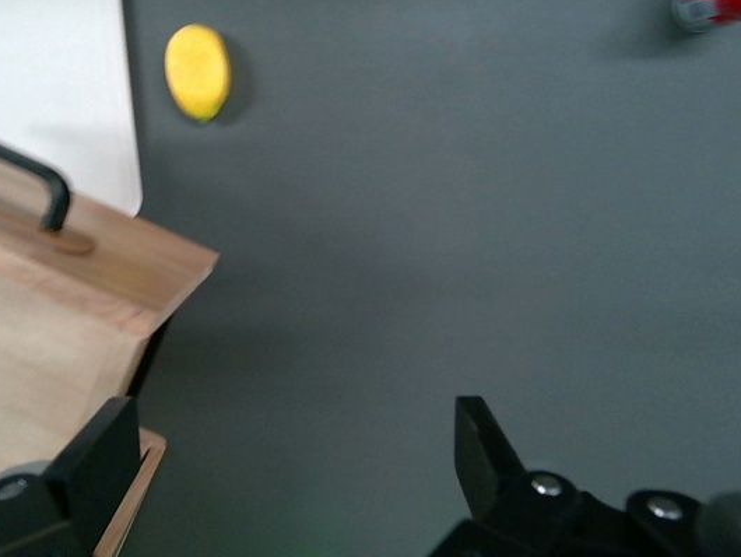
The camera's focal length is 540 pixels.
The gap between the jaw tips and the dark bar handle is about 19.2cm.
